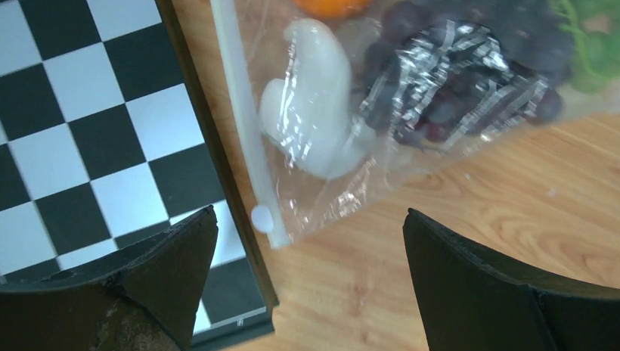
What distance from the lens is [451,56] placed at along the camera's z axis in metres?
0.167

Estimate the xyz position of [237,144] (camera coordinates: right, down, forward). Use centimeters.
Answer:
(-5.0, -2.2, 22.7)

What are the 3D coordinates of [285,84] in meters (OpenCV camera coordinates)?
(-0.014, -0.052, 0.186)

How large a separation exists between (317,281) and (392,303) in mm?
59

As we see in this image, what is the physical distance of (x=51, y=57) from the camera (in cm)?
18.4

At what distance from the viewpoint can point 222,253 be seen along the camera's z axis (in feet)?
0.638

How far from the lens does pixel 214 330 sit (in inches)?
7.80

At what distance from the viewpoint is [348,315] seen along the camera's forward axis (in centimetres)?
23.8

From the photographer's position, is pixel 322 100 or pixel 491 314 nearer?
pixel 491 314

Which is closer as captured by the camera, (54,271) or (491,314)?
(491,314)

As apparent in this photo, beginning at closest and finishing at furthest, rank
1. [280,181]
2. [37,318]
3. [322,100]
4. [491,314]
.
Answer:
[37,318] < [491,314] < [322,100] < [280,181]

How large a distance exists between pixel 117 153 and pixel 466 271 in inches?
7.40

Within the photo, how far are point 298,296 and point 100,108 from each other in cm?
17.5

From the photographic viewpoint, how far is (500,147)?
0.760ft

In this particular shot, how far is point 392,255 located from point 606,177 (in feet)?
0.549

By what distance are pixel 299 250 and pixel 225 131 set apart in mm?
98

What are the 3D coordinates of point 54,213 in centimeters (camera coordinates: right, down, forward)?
(-15.0, 2.2, 19.0)

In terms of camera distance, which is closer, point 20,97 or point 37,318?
point 37,318

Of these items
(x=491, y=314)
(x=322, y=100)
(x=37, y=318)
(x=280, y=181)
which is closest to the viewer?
(x=37, y=318)

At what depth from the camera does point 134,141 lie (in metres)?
0.188

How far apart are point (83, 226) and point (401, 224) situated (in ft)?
0.669

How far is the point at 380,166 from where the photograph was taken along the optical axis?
0.231 m

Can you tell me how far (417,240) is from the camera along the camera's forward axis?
0.127 metres
